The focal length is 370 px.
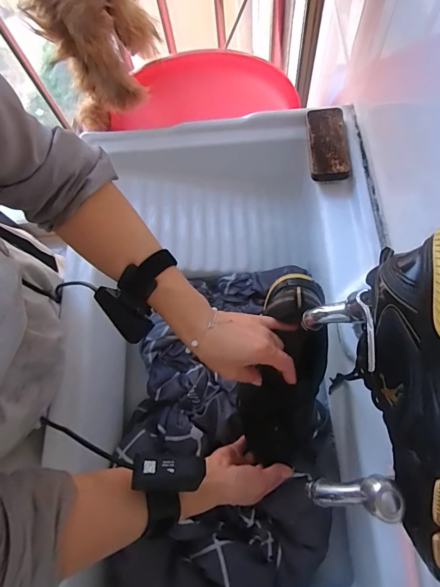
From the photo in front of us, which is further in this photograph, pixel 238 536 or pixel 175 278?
pixel 238 536

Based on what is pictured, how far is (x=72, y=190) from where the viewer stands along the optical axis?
1.153 ft

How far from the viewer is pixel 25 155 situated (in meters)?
0.297

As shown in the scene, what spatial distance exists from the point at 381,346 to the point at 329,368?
12.01 inches

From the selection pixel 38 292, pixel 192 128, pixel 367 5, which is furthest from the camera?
pixel 367 5

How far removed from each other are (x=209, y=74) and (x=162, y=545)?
847mm

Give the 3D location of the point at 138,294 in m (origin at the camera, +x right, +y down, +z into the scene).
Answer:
(-0.085, 0.000, 0.394)

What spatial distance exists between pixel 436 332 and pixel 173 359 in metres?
0.477

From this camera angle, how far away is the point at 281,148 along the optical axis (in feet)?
2.208

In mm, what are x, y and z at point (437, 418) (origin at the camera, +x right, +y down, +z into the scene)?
(153, 87, 253)

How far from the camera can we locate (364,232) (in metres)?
0.563

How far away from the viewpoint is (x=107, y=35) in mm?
576

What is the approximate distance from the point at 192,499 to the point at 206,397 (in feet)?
0.591

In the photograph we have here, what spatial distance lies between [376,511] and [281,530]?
13.43 inches

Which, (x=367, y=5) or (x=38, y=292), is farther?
(x=367, y=5)

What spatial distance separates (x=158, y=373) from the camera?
64.4 cm

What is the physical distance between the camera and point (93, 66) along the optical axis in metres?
0.615

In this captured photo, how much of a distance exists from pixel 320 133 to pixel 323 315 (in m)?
0.378

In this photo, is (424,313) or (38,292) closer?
(424,313)

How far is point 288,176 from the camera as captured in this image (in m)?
0.705

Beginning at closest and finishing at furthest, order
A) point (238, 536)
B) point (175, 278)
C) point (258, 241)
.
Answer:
point (175, 278)
point (238, 536)
point (258, 241)

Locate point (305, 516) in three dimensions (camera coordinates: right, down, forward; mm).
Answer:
(126, 323, 546)

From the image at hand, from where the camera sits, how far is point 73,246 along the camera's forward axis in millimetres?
388
